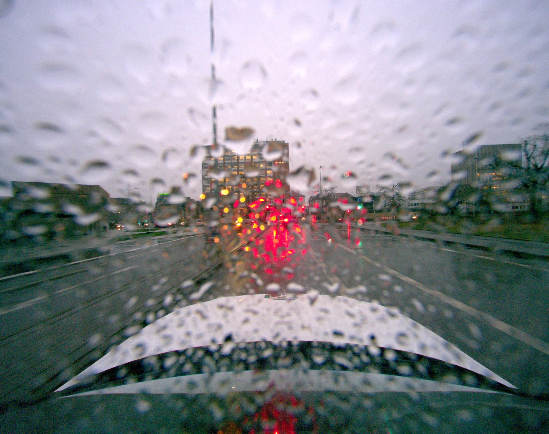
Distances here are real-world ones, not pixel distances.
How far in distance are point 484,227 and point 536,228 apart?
8.39 ft

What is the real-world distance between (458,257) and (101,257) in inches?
564

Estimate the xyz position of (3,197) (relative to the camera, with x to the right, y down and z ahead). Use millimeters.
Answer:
(-29584, -1903, 22073)

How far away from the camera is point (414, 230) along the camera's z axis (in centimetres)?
1722

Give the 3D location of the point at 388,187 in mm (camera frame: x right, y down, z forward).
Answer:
(13677, -3458, 25486)

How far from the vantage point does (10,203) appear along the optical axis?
22.4 meters

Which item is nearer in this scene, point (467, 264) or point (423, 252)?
point (467, 264)

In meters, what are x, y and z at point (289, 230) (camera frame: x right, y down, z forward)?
(1.89, 2.40, 34.94)

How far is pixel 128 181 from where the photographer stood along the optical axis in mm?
19508

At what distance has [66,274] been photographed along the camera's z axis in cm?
618

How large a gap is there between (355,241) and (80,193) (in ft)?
138

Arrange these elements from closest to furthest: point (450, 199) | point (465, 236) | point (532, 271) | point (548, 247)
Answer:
1. point (532, 271)
2. point (548, 247)
3. point (465, 236)
4. point (450, 199)

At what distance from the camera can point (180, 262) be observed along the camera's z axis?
21.1 ft

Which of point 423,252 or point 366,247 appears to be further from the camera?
point 366,247

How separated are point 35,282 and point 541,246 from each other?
1728 centimetres

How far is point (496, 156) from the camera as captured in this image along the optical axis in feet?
84.7

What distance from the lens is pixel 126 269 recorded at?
6372 millimetres

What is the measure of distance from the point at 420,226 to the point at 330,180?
12173mm

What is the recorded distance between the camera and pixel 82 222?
25.5 meters

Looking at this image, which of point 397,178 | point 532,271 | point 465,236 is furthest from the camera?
point 397,178

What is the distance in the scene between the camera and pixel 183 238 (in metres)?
17.0

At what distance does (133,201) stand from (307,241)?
80.0 ft
